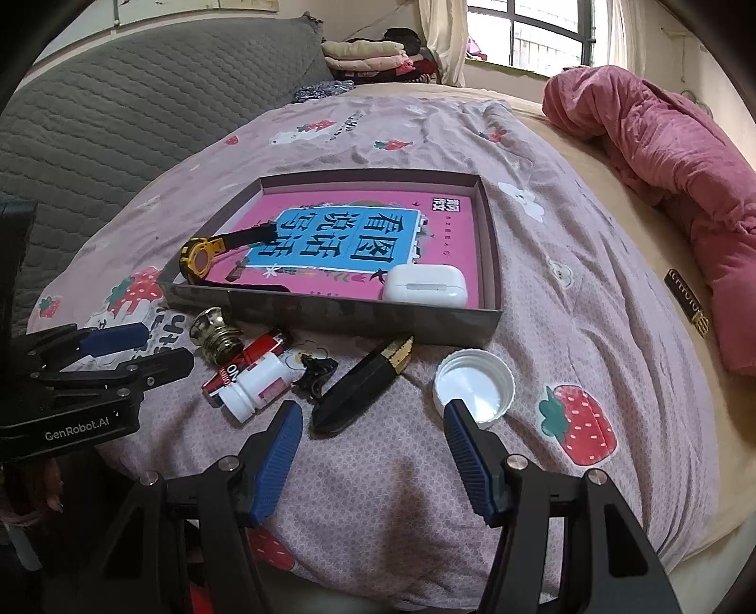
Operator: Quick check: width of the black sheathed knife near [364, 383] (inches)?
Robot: 1.0in.
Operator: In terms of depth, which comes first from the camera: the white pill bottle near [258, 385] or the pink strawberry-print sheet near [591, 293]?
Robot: The white pill bottle.
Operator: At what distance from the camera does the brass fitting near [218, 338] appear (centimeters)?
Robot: 19.1cm.
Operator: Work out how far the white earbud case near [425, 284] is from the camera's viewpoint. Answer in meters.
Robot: 0.192m.
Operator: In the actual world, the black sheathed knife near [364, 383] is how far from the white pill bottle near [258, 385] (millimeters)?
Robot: 67mm.
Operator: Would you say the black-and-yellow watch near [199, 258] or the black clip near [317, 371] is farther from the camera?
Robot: The black-and-yellow watch.
